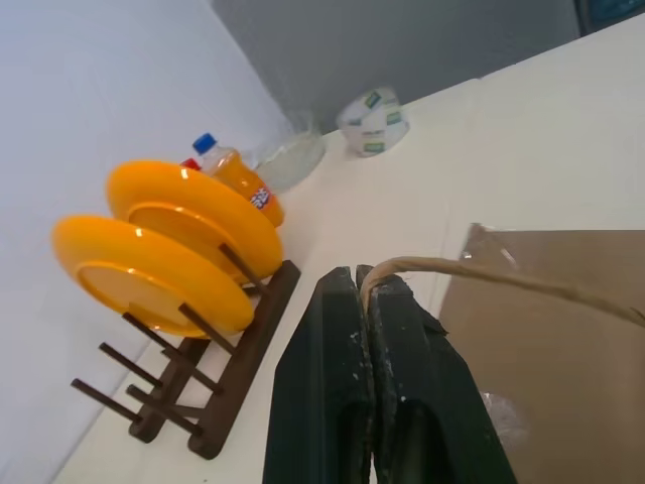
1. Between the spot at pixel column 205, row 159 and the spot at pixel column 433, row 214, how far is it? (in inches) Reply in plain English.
The spot at pixel column 433, row 214 and the spot at pixel column 205, row 159 are 11.8 inches apart.
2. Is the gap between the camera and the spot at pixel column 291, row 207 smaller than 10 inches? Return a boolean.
False
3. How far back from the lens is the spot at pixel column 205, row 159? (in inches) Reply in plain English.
Seen from the camera, the spot at pixel column 205, row 159 lies at a depth of 20.4 inches.
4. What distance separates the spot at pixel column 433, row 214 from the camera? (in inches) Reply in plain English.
The range from the camera to the spot at pixel column 433, row 214 is 15.7 inches.
